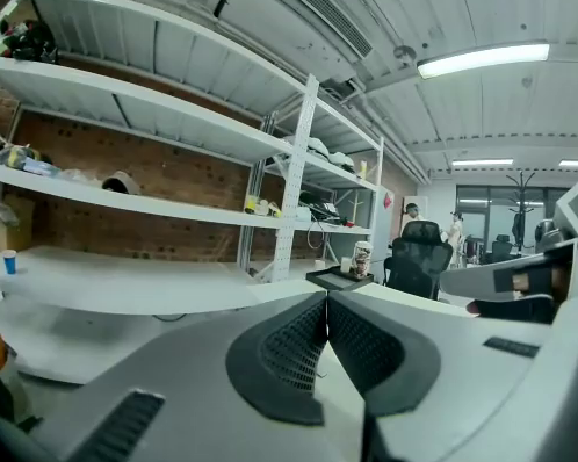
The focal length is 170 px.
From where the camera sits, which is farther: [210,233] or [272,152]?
[210,233]

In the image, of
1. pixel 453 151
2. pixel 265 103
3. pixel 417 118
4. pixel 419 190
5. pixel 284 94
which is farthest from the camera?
pixel 419 190

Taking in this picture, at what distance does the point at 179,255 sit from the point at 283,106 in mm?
1374

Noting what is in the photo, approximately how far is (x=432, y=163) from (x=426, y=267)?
12.731 ft

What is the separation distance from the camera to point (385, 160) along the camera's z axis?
288.7 cm

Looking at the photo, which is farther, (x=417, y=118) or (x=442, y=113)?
(x=417, y=118)

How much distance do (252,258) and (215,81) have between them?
1.45 meters

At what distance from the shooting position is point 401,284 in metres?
1.27

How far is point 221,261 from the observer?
4.848 ft

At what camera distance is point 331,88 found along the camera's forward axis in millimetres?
1671

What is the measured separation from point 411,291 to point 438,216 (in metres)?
4.12

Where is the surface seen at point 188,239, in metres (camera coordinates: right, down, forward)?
(-0.764, 0.078, 1.303)

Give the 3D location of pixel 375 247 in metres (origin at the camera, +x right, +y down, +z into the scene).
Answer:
(0.907, 0.198, 1.725)

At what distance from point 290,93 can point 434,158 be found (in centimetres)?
406.1

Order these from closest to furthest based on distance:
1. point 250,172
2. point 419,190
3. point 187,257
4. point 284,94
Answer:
point 284,94 → point 187,257 → point 250,172 → point 419,190

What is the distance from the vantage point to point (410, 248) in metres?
1.26

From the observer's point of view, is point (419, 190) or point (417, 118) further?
point (419, 190)

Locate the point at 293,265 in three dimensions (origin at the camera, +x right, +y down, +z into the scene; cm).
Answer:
(3.4, 32.0, 165.4)

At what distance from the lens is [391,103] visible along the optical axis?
6.121ft

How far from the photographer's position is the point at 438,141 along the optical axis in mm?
2326

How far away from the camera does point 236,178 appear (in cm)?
143.1

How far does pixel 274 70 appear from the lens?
746 millimetres

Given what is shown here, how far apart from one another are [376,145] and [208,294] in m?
1.77
